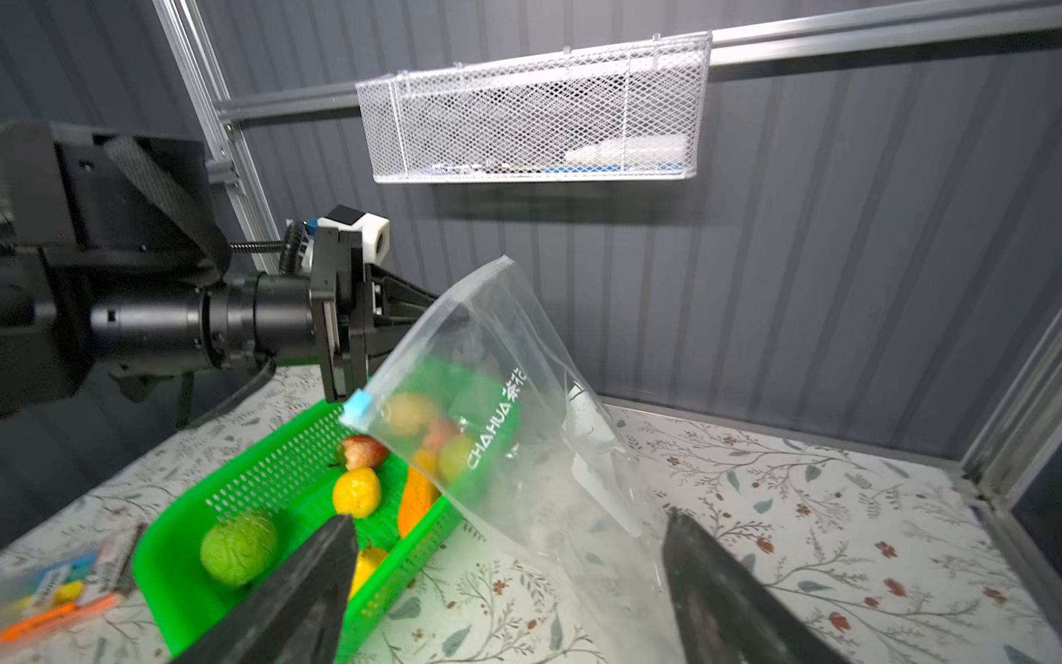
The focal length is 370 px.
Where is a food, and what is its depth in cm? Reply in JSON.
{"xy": [355, 492], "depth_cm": 44.8}
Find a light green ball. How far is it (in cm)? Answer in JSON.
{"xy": [238, 549], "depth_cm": 38.6}
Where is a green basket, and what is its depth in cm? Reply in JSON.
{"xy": [278, 478], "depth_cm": 47.5}
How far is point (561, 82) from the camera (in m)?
0.39
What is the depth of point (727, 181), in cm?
45.2
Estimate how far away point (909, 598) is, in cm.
35.1
